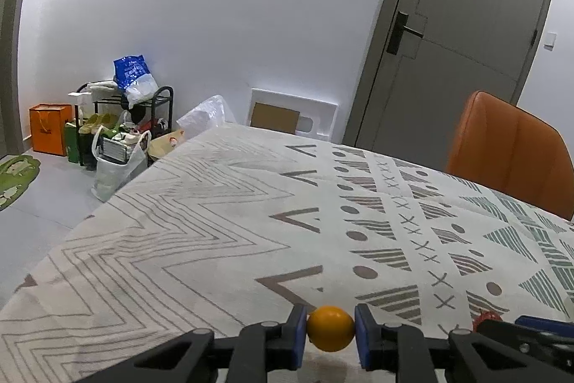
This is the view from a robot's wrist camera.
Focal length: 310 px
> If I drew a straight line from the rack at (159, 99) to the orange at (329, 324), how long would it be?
approx. 1.753 m
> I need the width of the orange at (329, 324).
approx. 0.021 m
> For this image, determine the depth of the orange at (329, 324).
approx. 0.127 m
